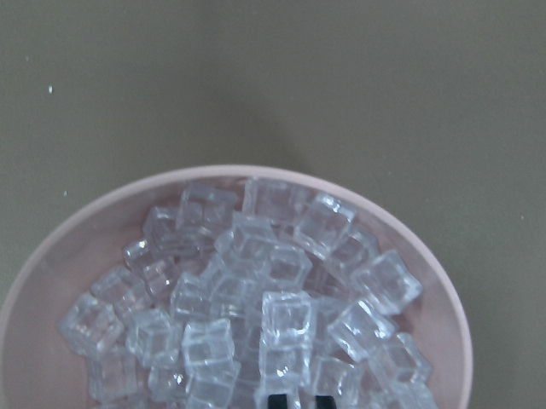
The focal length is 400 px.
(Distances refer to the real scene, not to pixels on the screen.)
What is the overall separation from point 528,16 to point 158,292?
25.5 cm

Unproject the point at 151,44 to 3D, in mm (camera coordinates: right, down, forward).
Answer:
(-68, -90, 220)

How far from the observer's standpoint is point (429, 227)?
25.2cm

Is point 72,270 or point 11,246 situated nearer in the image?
point 72,270

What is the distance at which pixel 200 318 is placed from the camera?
20.6cm

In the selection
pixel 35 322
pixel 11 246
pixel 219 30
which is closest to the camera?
pixel 35 322

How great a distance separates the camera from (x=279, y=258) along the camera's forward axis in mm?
200

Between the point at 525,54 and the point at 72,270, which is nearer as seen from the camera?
the point at 72,270

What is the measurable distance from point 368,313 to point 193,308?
0.294 feet

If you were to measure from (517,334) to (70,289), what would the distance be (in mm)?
287

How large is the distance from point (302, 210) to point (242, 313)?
0.062 metres

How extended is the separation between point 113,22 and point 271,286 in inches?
6.55

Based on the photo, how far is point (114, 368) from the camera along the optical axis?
20.9 centimetres

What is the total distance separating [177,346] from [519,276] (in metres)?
0.222

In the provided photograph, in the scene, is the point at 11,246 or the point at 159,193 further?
the point at 11,246

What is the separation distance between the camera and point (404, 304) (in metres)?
0.191

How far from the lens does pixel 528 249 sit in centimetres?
25.8

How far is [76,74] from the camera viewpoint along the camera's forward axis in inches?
8.76

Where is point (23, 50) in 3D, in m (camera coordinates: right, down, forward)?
(-0.138, -0.087, 0.218)

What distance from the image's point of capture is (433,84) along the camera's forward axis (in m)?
0.229

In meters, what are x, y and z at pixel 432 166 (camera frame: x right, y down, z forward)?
(0.097, -0.025, 0.242)

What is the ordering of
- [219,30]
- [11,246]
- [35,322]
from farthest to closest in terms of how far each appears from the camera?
1. [11,246]
2. [219,30]
3. [35,322]

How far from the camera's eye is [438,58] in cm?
22.5
